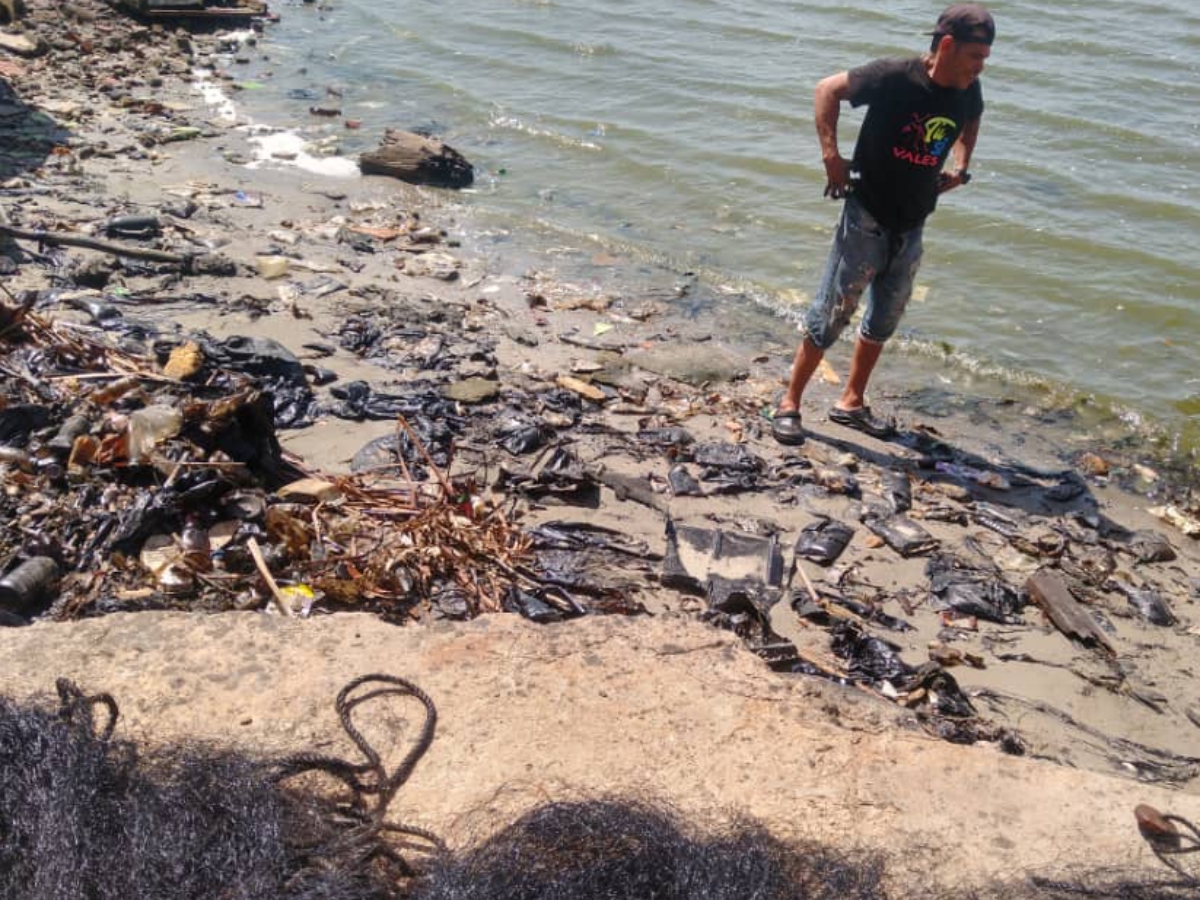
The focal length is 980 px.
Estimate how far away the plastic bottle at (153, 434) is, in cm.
498.8
